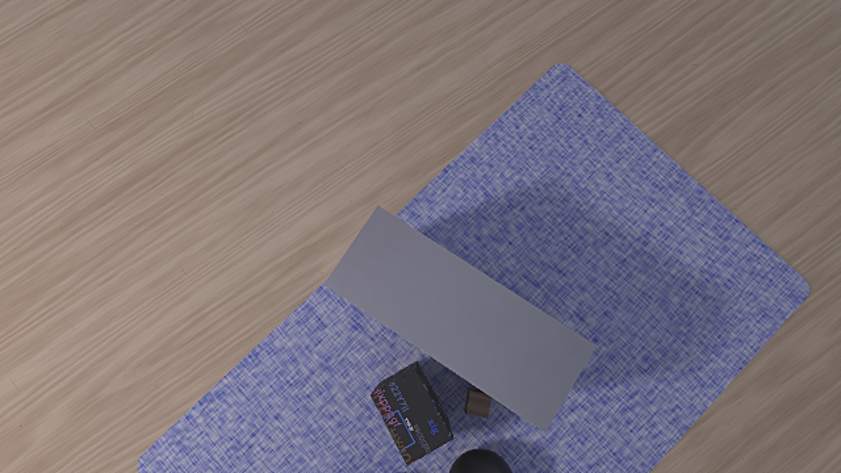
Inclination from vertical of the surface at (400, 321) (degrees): 90
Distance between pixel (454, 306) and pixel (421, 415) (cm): 11.0
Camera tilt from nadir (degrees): 10
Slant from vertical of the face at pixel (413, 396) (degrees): 90
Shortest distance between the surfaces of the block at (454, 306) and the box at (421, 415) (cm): 1.8
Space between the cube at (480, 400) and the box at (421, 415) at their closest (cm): 1.8
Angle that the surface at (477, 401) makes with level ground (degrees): 1
